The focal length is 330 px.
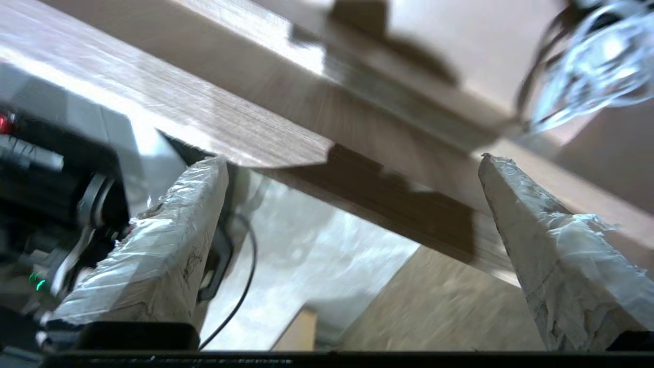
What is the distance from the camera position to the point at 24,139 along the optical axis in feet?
1.260

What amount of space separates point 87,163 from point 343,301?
29.29 inches

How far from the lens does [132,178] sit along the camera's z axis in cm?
39.8

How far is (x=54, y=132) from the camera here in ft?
1.224

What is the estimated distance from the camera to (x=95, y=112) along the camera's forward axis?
0.357 m

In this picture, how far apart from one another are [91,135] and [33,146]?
0.085 m

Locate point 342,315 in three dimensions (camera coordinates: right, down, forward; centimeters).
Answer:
(3.9, 39.1, 98.3)

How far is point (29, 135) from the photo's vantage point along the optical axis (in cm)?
38.0

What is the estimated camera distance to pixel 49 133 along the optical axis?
375 millimetres

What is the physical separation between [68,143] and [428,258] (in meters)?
0.650

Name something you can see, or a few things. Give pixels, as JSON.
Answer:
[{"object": "looped white cord", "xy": [592, 72]}]

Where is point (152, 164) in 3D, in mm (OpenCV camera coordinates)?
(-208, -24, 386)

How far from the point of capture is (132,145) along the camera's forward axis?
374 millimetres

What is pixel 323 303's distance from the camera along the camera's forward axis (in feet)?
3.166
